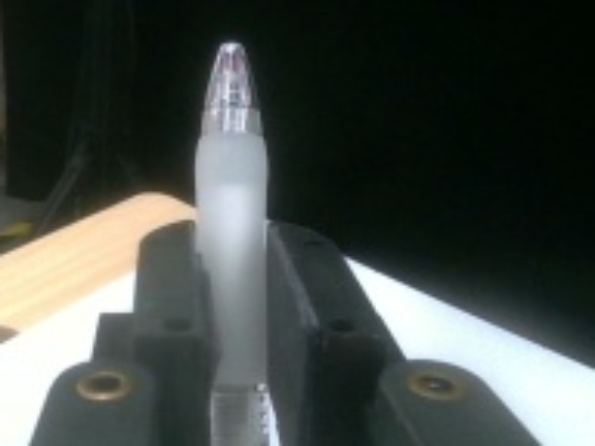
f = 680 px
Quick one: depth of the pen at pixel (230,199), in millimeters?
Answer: Approx. 91 mm.
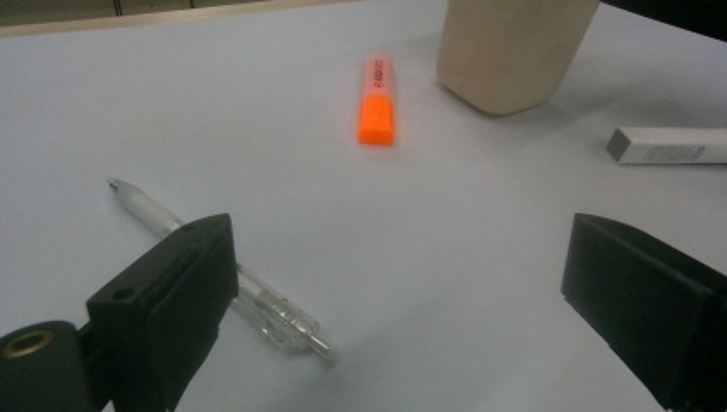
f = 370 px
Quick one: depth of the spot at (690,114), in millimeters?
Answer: Approx. 314 mm.
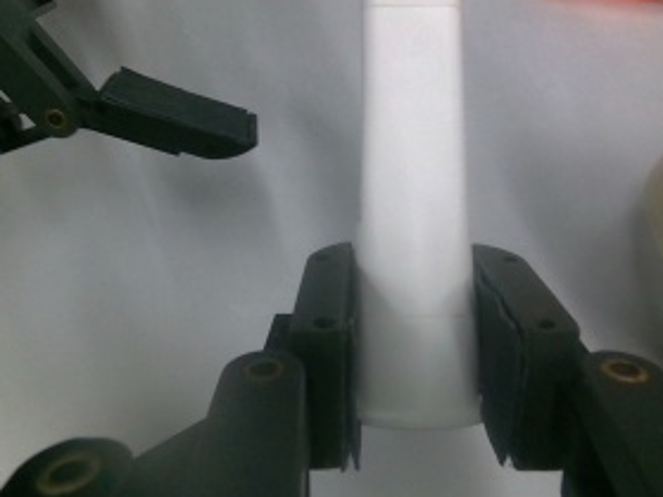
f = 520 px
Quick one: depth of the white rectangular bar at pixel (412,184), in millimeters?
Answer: Approx. 78 mm.
